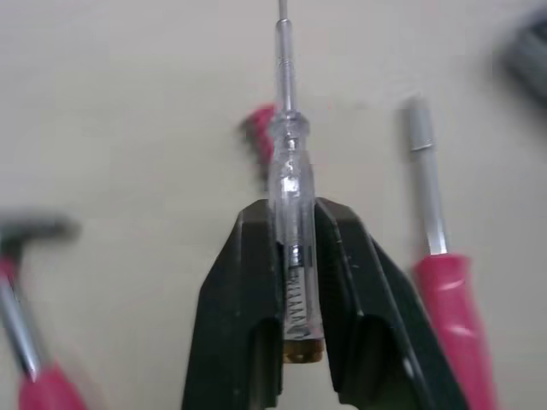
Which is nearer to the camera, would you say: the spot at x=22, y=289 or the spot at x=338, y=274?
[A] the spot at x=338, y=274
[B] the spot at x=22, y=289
[A]
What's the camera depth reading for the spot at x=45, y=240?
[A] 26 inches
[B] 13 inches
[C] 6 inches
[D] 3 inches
[C]
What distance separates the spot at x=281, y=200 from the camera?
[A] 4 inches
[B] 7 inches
[A]
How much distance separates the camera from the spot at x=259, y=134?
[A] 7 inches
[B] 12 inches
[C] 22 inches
[A]
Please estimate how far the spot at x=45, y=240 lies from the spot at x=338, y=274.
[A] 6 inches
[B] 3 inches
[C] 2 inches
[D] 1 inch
[A]
